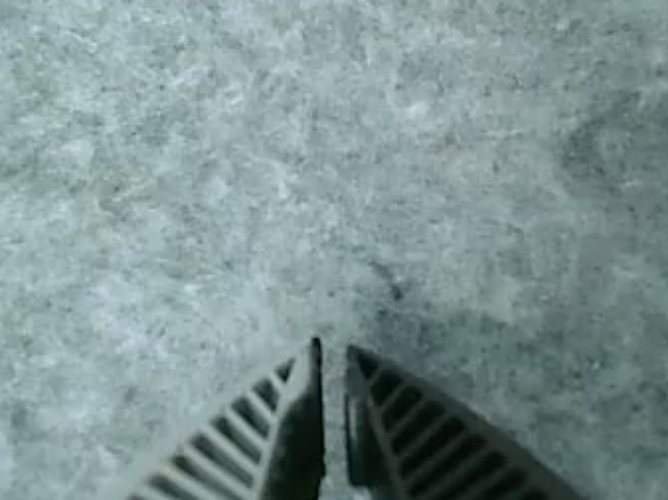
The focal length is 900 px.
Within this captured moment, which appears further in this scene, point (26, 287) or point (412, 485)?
point (26, 287)

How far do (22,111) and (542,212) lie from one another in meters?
0.095

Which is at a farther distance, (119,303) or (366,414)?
(119,303)

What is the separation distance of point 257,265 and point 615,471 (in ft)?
0.236

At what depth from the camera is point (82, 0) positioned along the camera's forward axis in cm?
16.9

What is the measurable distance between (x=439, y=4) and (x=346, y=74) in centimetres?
2.1

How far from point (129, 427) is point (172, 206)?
0.040 m

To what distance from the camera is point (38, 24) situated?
169 mm

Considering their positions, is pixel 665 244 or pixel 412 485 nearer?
pixel 412 485

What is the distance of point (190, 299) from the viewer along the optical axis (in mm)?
163

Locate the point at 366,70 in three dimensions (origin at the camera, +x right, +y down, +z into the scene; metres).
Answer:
(0.006, -0.033, 0.163)

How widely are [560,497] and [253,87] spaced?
98 mm

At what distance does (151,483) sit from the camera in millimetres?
101

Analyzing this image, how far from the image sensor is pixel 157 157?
0.542ft

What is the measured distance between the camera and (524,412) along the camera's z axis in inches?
6.04

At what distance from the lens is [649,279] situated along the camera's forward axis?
0.153 metres

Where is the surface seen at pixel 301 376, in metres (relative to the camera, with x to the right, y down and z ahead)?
(-0.004, 0.017, 0.124)

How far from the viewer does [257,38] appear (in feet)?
0.542

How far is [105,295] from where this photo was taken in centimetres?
16.4

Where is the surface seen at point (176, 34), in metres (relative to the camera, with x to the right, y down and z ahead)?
(-0.028, -0.039, 0.167)
